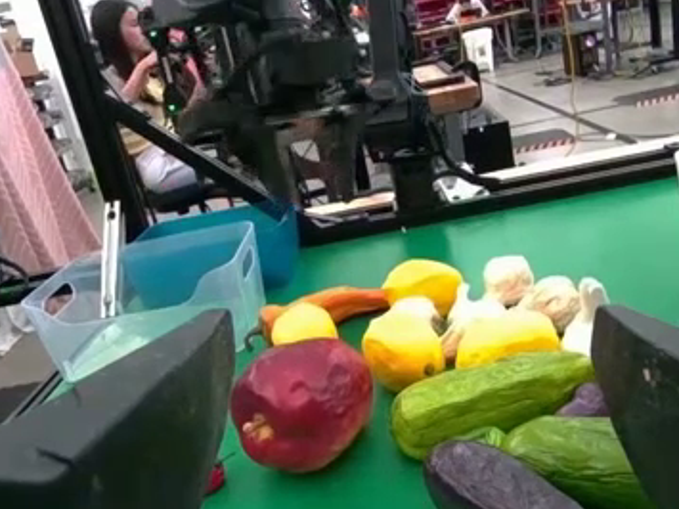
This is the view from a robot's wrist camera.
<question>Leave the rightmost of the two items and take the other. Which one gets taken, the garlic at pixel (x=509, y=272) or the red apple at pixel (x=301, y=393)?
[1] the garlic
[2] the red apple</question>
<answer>[2]</answer>
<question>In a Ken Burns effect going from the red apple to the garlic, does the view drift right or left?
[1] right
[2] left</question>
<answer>[1]</answer>
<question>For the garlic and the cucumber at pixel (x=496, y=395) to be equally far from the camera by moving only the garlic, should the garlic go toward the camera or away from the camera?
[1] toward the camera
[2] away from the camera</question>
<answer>[1]</answer>
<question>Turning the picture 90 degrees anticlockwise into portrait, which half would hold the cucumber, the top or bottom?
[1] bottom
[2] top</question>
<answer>[2]</answer>
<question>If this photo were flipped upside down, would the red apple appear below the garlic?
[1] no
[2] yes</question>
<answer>[1]</answer>
